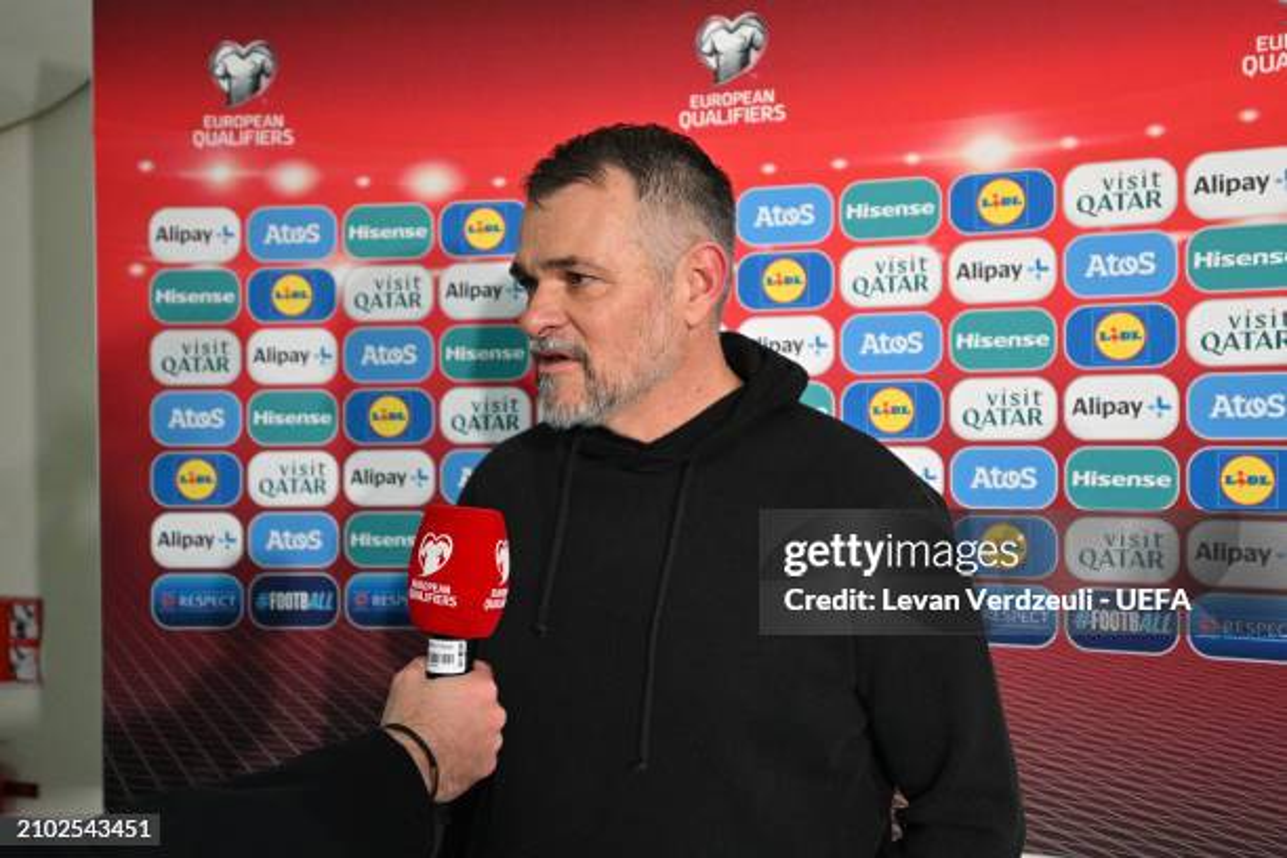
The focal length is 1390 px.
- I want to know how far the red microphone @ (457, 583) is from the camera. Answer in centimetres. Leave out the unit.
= 100.0
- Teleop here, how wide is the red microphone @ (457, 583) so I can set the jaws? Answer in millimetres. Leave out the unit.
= 72
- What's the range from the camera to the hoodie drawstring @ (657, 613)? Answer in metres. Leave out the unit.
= 1.122
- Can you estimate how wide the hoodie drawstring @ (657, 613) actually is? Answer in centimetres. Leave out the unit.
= 0.7
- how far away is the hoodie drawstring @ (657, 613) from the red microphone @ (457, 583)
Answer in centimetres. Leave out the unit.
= 19.3
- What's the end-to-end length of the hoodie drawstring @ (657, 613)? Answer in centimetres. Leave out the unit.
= 25.5
